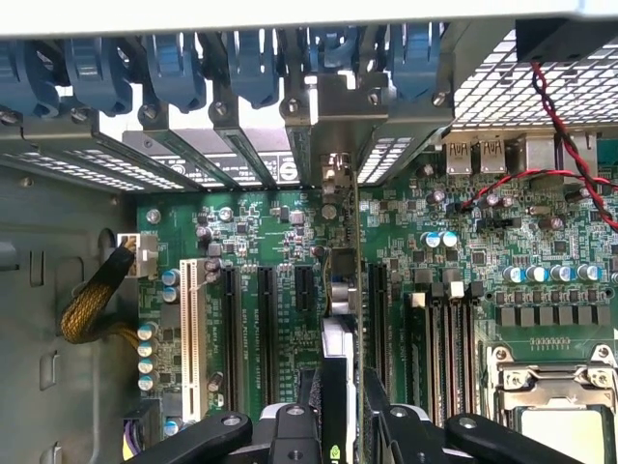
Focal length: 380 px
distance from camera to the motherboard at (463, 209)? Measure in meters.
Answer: 0.204 meters
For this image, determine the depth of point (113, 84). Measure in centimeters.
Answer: 9.6 centimeters
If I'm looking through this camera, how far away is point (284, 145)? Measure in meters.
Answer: 0.133 meters
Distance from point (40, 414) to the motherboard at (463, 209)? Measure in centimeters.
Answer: 21.6 centimeters
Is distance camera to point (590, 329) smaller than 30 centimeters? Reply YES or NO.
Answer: YES
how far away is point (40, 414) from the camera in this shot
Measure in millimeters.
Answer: 150 millimeters
